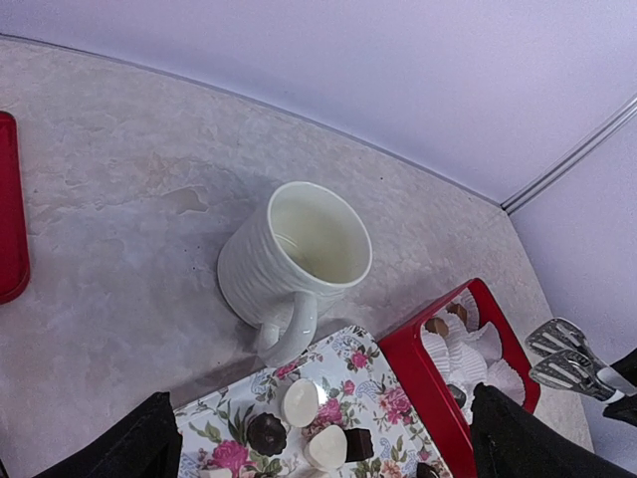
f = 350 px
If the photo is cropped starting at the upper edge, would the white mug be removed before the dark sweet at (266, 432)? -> yes
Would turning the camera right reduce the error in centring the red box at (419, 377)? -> yes
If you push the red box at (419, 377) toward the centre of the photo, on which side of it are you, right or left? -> right
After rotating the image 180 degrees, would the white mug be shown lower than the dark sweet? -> yes
